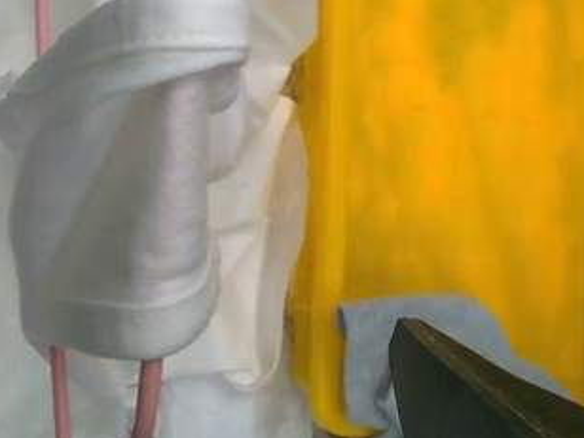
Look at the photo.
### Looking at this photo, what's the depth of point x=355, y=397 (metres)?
I'd estimate 0.360 m.

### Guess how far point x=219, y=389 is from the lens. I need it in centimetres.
That's 41.4 cm.

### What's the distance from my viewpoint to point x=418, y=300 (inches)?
Depth: 14.8 in.

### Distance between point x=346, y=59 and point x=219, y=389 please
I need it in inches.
Best guess: 7.5 in.

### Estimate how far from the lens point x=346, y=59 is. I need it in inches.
Looks like 15.3 in.

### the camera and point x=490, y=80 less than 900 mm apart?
yep

